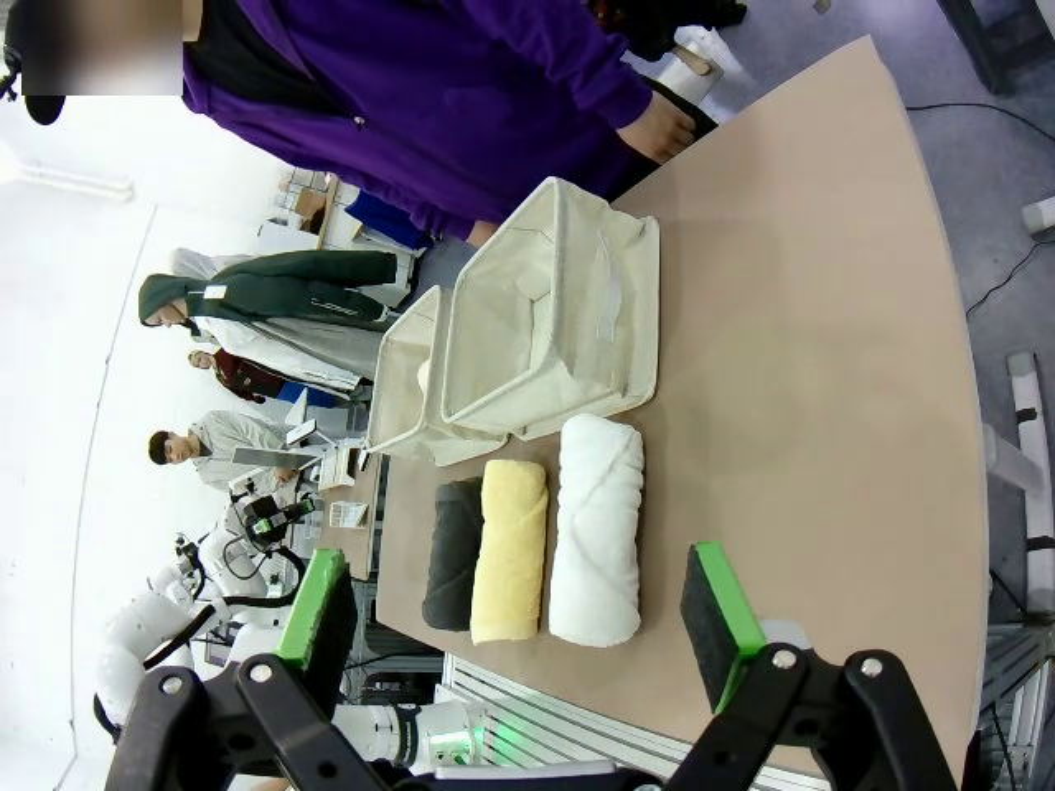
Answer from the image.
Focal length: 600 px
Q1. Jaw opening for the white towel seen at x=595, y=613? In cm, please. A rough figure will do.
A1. 7 cm

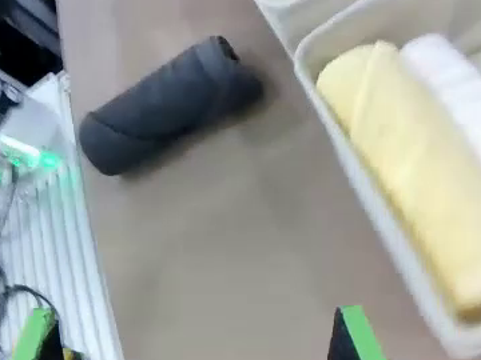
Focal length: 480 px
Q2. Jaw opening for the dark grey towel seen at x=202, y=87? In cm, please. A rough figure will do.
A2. 8 cm

